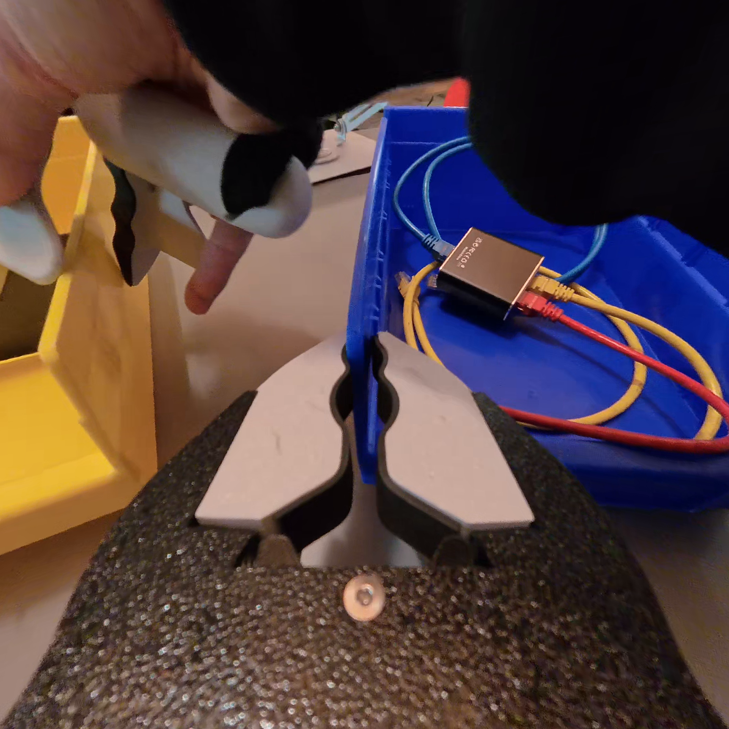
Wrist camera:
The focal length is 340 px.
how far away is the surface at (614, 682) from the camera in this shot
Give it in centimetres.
roughly 4 cm
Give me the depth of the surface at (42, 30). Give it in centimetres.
roughly 8 cm
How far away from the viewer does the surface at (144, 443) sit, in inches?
roughly 6 in
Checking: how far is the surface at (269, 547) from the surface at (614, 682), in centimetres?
roughly 5 cm
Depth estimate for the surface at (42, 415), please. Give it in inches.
roughly 8 in
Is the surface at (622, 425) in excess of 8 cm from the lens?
yes
